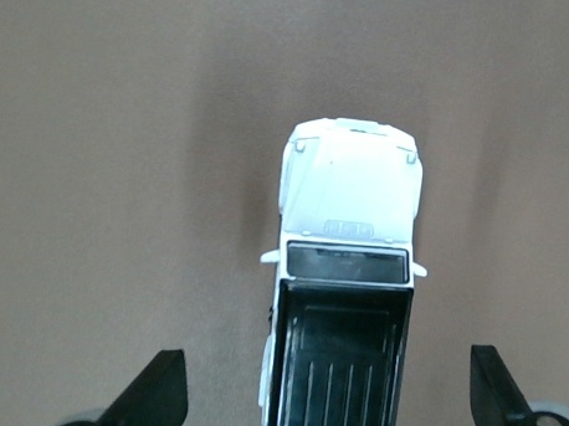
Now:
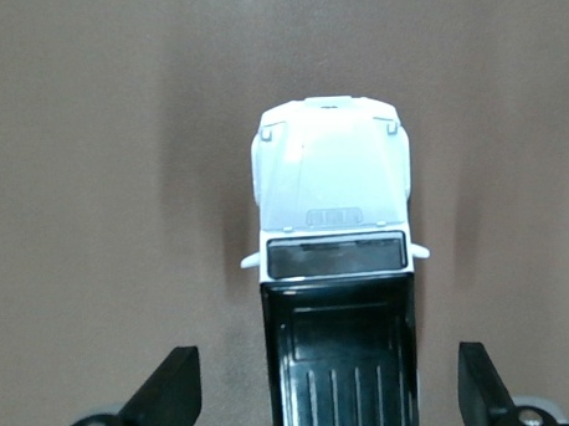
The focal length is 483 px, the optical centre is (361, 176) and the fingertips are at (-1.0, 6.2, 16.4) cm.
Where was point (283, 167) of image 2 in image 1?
[311, 178]
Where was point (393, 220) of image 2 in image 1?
[399, 239]
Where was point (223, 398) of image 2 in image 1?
[211, 373]
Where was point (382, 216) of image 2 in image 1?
[390, 235]
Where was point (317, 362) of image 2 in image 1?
[318, 354]
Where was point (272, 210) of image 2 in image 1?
[296, 215]
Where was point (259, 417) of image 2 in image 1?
[242, 395]
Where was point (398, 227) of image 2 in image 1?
[403, 246]
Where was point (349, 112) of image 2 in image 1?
[375, 139]
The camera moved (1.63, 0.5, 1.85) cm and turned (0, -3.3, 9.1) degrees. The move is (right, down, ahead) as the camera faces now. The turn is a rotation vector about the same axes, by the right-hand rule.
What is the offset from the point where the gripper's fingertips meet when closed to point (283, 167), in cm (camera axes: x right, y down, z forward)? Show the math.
Match in image 1: (311, 178)
Lens distortion: small
With the camera's turn undone = (311, 178) rotated by (0, 3.3, -9.1) degrees = (340, 184)
Parallax in x = 340 − 283 = 57 px
Pixels from centre = 340 − 361 = -21 px
Depth = (focal length × move right − pixels from centre × move ahead) / parallax = (483 × 1.63 − (-21) × 1.85) / 57 = (787.29 − (-38.85)) / 57 = 826.14 / 57 = 14.5 cm
Right of the camera = (x − centre x) × depth / focal length = (283 − 361) × 14.5 / 483 = -2.3 cm
Down from the camera = (y − centre y) × depth / focal length = (167 − 176) × 14.5 / 483 = -0.3 cm
From the fingertips = (right, down, depth) − fingertips = (-2.3, -0.3, 14.5) − (-1.0, 6.2, 16.4) = (-1.3, -6.5, -1.9) cm
Between the fingers? no
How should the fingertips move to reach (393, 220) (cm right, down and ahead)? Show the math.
Match in image 1: (399, 239)
Lens distortion: small
With the camera's turn undone = (399, 239) rotated by (0, 3.3, -9.1) degrees = (437, 230)
Parallax in x = 437 − 393 = 44 px
Pixels from centre = 437 − 361 = 76 px
Depth = (focal length × move right − pixels from centre × move ahead) / parallax = (483 × 1.63 − 76 × 1.85) / 44 = (787.29 − 140.6) / 44 = 646.69 / 44 = 14.7 cm
Right of the camera = (x − centre x) × depth / focal length = (393 − 361) × 14.7 / 483 = 1.0 cm
Down from the camera = (y − centre y) × depth / focal length = (220 − 176) × 14.7 / 483 = 1.3 cm
From the fingertips = (right, down, depth) − fingertips = (1.0, 1.3, 14.7) − (-1.0, 6.2, 16.4) = (2.0, -4.9, -1.7) cm
Between the fingers? no
